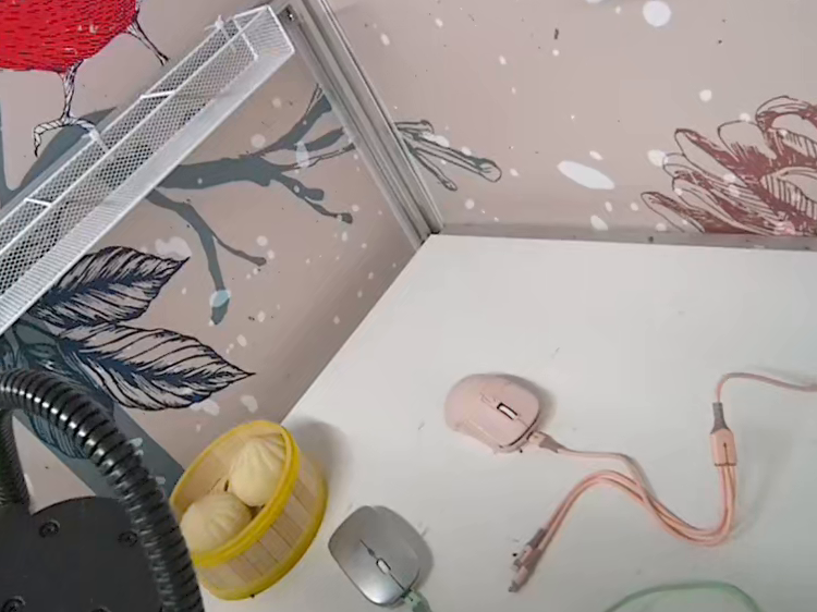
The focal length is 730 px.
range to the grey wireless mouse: 25.1 inches
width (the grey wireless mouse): 3.5 inches
